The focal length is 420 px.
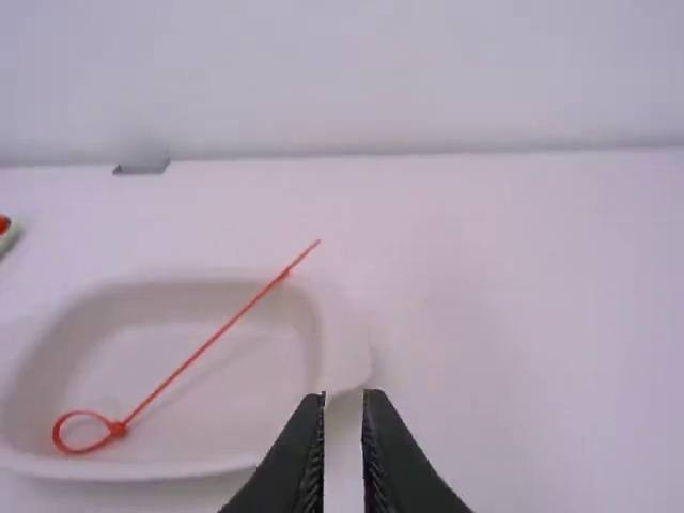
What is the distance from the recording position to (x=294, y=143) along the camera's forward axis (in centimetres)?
54.8

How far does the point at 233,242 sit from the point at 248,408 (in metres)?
0.184

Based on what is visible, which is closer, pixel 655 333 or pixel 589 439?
pixel 589 439

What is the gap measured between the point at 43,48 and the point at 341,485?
1.816ft

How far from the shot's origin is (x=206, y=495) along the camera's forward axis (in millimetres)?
223

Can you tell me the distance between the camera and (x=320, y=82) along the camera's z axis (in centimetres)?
50.2

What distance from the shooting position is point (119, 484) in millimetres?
228

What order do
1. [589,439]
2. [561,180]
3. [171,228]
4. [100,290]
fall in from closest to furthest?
1. [589,439]
2. [100,290]
3. [171,228]
4. [561,180]

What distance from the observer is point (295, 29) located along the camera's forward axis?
1.527ft

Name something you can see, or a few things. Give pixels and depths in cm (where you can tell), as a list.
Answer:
- white dish (342, 354): 25.0 cm
- looped cable tie (204, 348)

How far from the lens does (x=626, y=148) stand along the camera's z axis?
0.559m

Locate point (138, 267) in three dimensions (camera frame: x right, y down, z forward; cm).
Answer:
(-18.4, 0.6, 37.6)

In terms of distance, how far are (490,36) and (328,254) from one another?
1.052 ft

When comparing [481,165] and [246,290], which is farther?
[481,165]

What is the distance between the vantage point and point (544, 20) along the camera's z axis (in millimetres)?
465

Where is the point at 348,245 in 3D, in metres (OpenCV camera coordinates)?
(0.005, -0.015, 0.398)

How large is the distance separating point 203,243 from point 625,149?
548 mm

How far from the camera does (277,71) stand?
0.492 m
